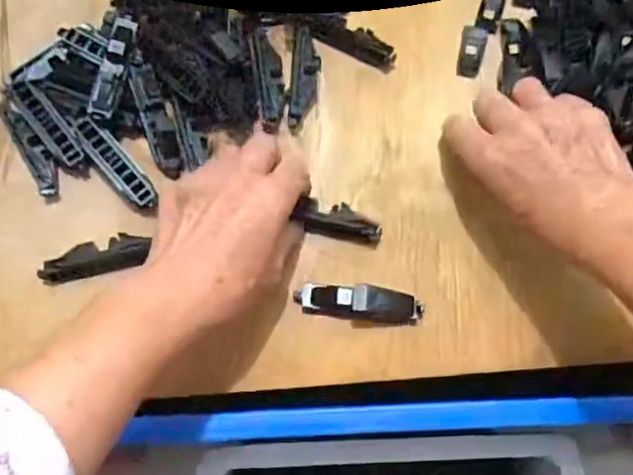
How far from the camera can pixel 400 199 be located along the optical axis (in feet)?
1.352

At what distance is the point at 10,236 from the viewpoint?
15.98 inches

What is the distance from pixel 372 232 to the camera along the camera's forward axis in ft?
1.292

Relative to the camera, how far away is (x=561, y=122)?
33.8 centimetres

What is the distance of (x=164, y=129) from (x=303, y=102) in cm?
10.0

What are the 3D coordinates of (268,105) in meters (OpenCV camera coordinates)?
(-0.035, -0.096, 0.422)

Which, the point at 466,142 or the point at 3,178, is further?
the point at 3,178

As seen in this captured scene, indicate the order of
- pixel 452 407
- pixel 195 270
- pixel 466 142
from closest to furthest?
pixel 195 270, pixel 466 142, pixel 452 407

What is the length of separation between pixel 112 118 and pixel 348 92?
17.1 centimetres

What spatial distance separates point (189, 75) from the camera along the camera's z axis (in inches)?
16.40

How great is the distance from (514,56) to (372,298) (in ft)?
0.729

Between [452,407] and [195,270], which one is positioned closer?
[195,270]

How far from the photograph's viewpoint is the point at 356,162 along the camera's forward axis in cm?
42.1

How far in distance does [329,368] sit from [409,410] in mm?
72

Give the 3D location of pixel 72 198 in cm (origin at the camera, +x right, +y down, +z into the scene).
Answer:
(-17.3, -2.8, 41.3)

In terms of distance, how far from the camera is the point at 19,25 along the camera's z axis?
1.497 feet

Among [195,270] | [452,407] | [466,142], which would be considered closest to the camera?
[195,270]

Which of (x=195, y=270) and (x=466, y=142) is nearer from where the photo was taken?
(x=195, y=270)

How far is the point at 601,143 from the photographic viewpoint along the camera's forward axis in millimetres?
330

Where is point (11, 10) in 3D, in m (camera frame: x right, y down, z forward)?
(-0.240, -0.178, 0.458)

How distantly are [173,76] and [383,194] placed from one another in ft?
0.561

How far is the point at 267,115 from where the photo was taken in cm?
42.0

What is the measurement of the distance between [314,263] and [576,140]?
0.585 feet
